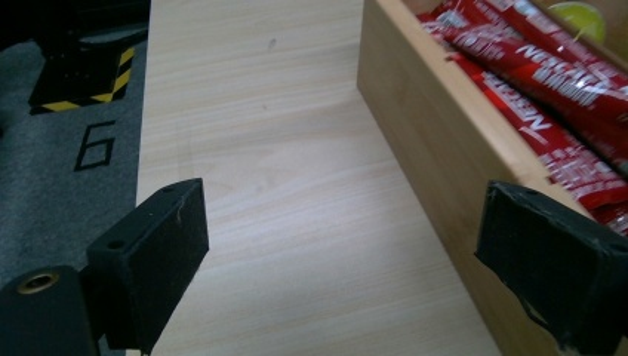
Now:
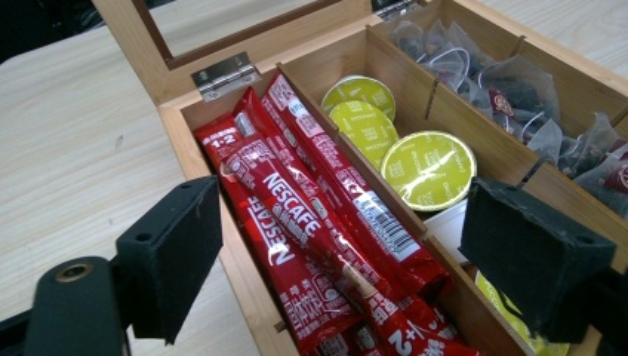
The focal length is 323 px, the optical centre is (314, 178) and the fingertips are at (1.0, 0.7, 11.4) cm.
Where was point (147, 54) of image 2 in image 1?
out of view
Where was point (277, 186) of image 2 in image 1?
[539, 54]
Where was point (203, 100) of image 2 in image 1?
out of view
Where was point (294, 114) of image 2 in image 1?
[522, 13]
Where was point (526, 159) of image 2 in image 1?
out of view
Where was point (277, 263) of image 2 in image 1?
[532, 128]
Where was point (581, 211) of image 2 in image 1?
out of view
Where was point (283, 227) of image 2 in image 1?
[544, 94]
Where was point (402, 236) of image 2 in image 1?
out of view
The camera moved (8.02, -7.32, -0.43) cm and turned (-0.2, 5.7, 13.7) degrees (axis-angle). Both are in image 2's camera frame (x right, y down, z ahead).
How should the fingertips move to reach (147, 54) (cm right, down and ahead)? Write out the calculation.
Match in image 1: out of view, so can't triangulate
Depth by eye ~ 18.3 cm
Right of the camera ~ -9.6 cm
Down from the camera ~ -7.1 cm
From the fingertips = (right, down, depth) - fingertips = (-9.6, -7.1, 18.3) - (1.0, 0.7, 11.4) = (-10.6, -7.8, 6.9) cm
Between the fingers? no
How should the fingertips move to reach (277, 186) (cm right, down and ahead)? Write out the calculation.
Match in image 1: (539, 54)
Lens distortion: small
With the camera's turn undone = (539, 54) rotated by (0.2, -5.7, -13.7) degrees = (462, 16)
Parallax in x = 462 - 277 = 185 px
Pixels from centre = 462 - 314 = 148 px
Depth = (focal length * move right - pixels from centre * move ahead) / parallax = (323 * 8.02 - 148 * (-0.43)) / 185 = (2590.46 - (-63.64)) / 185 = 2654.1 / 185 = 14.3 cm
Right of the camera = (x - centre x) * depth / focal length = (277 - 314) * 14.3 / 323 = -1.6 cm
Down from the camera = (y - centre y) * depth / focal length = (186 - 178) * 14.3 / 323 = 0.4 cm
From the fingertips = (right, down, depth) - fingertips = (-1.6, 0.4, 14.3) - (1.0, 0.7, 11.4) = (-2.6, -0.3, 2.9) cm
Between the fingers? no
